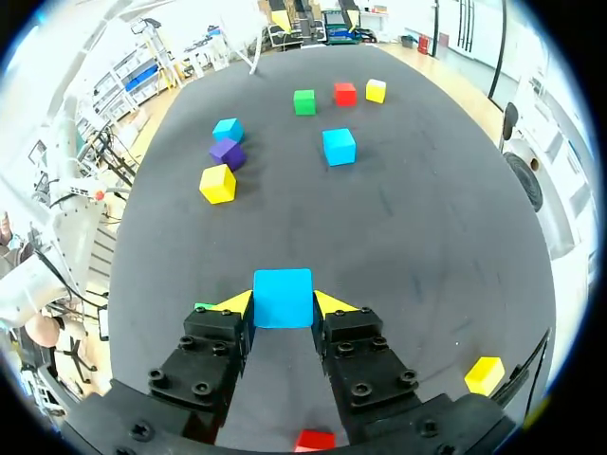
From the lens, the cube near (283,299) is about 96 millimetres away.
In the depth comparison of the surface at (329,113) and the surface at (173,85), the closer one is the surface at (329,113).
The surface at (275,361) has a depth from the camera of 137 millimetres.
The surface at (167,286) appears at a camera distance of 183 millimetres.
The camera is separated from the surface at (229,265) by 185 millimetres.
From where the picture was taken, the surface at (345,268) is about 166 millimetres away.
From the cube near (283,299) to the surface at (345,268) it is 87 millimetres.
